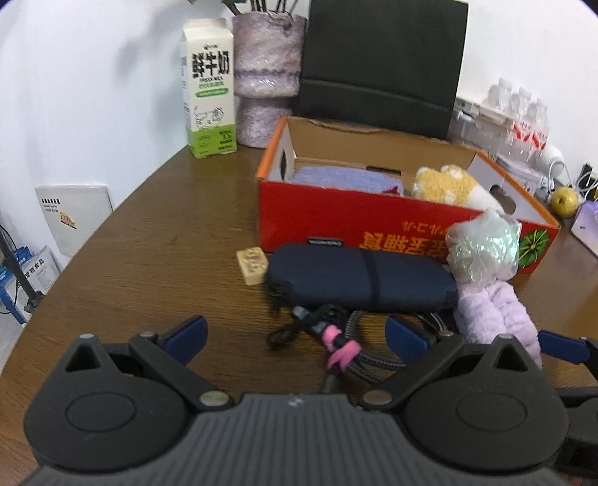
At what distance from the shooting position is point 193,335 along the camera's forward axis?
118mm

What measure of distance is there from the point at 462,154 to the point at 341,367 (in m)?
0.41

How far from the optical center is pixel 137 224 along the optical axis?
0.895 feet

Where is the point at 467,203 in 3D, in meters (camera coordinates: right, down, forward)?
(0.208, -0.055, 0.292)

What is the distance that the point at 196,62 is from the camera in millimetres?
318

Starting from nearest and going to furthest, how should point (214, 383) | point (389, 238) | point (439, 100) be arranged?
point (214, 383) → point (389, 238) → point (439, 100)

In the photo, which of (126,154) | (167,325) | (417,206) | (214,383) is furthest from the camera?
(126,154)

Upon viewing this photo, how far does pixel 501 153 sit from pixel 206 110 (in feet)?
1.89

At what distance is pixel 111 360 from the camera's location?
0.07 m

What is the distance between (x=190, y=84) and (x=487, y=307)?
1.447 ft

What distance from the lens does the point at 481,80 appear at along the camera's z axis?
411mm

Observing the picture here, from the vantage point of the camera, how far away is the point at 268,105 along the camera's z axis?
1.361 ft

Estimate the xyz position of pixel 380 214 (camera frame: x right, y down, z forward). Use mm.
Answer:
(66, -27, 211)

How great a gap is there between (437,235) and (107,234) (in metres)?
0.33

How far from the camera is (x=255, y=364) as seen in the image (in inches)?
6.51

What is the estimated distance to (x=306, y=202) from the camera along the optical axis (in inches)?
8.22

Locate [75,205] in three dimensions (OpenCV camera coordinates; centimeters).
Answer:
(-73.2, -14.4, 69.9)

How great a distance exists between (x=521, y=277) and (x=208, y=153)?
0.48 metres

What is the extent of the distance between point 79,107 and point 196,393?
830 mm

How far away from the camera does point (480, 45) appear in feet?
1.19

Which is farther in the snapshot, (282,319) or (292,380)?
(282,319)

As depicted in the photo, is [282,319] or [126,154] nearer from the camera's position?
[282,319]

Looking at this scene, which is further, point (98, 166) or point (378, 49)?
point (98, 166)
